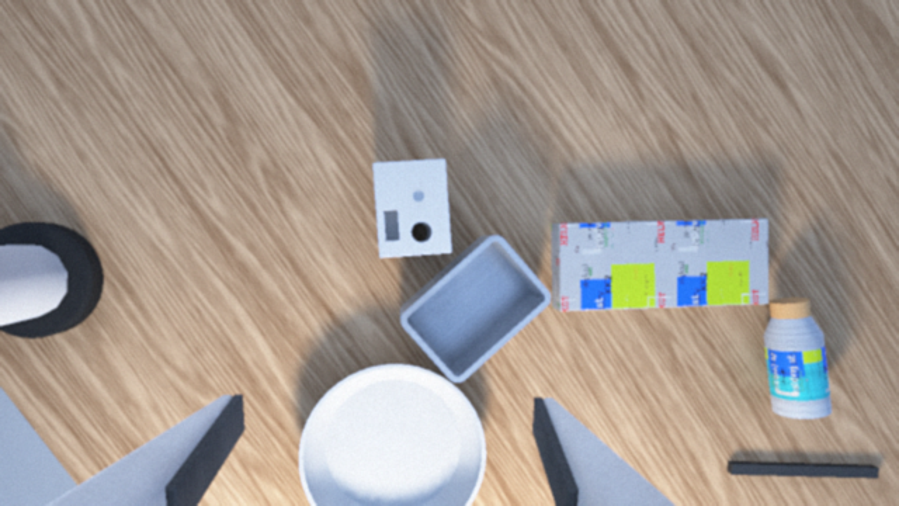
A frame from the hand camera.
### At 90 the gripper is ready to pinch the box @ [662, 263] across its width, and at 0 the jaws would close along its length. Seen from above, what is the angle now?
2 deg

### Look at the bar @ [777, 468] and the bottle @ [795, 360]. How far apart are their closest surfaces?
51 mm

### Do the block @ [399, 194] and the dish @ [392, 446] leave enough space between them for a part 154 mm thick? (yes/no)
no

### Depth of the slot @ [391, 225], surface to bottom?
13 mm

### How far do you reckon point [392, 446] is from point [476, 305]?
138 mm

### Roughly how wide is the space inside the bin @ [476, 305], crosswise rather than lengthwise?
61 mm

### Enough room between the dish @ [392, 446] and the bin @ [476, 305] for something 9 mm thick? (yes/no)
no

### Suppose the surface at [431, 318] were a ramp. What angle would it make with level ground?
0 deg

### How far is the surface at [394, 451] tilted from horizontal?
0 deg

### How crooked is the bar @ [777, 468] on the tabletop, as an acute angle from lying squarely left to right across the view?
3 deg

